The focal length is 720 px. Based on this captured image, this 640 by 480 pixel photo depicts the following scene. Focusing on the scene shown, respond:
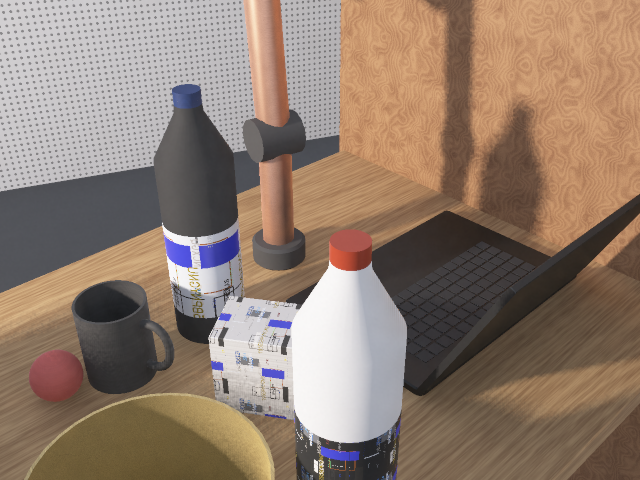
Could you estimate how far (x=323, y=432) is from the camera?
1.822 feet

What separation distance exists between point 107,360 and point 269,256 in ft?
0.95

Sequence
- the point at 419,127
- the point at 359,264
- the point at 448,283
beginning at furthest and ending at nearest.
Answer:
the point at 419,127
the point at 448,283
the point at 359,264

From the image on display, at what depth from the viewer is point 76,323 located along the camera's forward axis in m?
0.78

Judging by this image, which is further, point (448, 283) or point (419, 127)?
point (419, 127)

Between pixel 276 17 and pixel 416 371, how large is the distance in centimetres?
44.9

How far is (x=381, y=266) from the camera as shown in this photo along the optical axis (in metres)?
1.01

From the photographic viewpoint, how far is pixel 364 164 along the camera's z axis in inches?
51.34

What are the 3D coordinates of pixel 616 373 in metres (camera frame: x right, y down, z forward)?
(0.346, 0.156, 0.840)

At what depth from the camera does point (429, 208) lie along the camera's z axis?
1168mm

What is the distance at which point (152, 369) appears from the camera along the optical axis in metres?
0.83

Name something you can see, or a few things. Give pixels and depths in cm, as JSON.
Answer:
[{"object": "laptop", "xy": [470, 277], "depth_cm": 98.3}, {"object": "ball", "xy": [56, 375], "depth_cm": 77.7}, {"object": "mug", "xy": [121, 341], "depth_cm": 78.2}, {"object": "bottle", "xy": [198, 215], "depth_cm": 79.3}]

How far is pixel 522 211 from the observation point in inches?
43.29

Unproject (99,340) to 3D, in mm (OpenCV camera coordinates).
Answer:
(-236, 108, 776)

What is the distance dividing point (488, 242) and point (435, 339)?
242 millimetres

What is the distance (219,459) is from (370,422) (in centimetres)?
20.4

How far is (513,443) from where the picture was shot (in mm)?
753

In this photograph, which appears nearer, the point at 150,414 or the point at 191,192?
the point at 150,414
